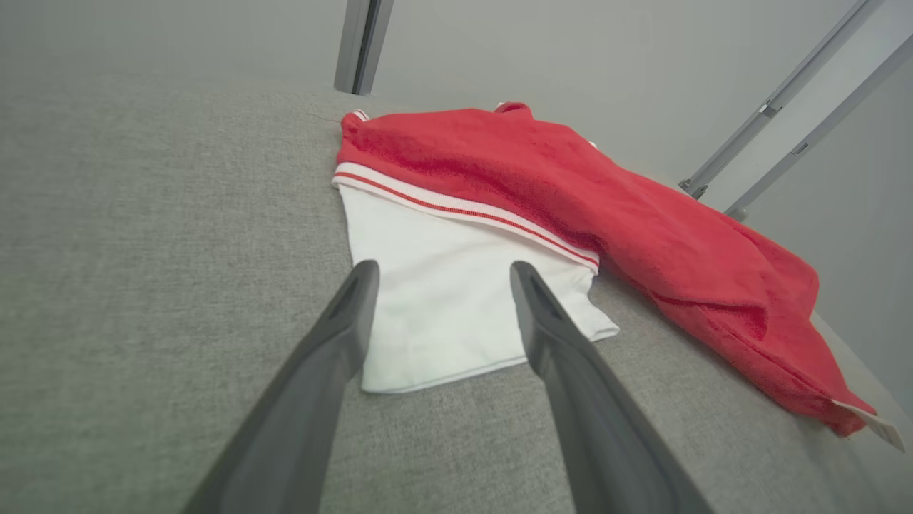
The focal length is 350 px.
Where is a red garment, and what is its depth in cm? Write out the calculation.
Location: (724, 280)
Opposite edges: (397, 114), (830, 352)
Span in the image = sqrt((830 - 397)**2 + (352 - 114)**2) = 494 px
Physical span ~ 32.9 cm
Distance = focal length * physical span / span in the image = 350 * 32.9 / 494 = 23.3 cm
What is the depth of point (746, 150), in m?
1.035
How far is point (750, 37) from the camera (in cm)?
75.1
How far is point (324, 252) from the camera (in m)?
0.160
